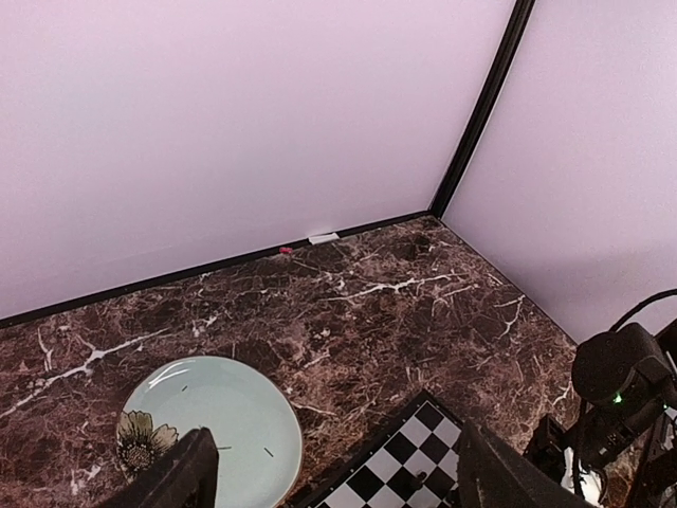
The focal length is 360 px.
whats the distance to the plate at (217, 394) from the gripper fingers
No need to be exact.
Roughly 0.33 meters
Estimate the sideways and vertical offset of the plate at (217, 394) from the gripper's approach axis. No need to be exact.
0.13 meters to the left; 0.21 meters down
